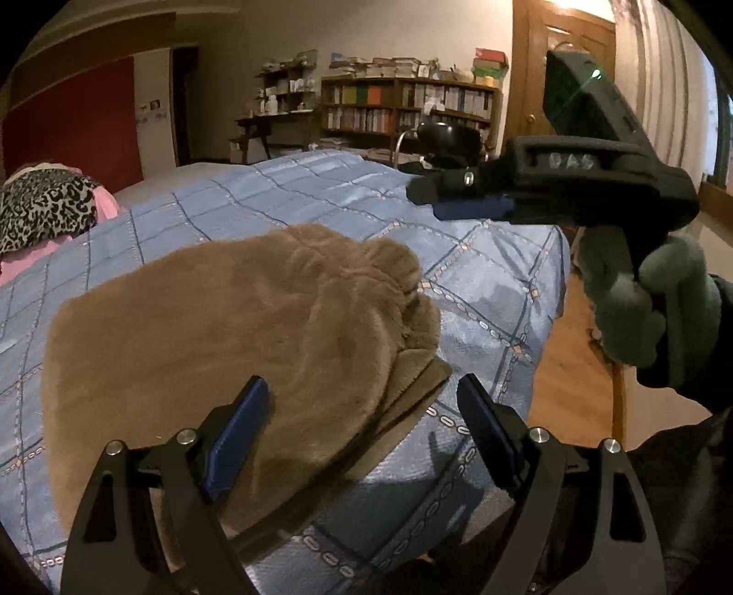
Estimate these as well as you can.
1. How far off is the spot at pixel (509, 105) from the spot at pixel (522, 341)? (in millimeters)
2230 mm.
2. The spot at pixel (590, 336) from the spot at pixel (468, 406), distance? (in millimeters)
1542 mm.
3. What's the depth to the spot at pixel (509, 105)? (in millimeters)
1554 mm.
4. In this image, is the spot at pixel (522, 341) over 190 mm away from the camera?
Yep.
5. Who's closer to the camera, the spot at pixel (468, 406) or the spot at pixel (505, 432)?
The spot at pixel (505, 432).
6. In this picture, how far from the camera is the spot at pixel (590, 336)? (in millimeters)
1116 mm.
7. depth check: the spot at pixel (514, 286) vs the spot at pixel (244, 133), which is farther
The spot at pixel (244, 133).
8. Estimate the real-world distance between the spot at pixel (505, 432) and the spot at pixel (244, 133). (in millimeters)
3964 mm.
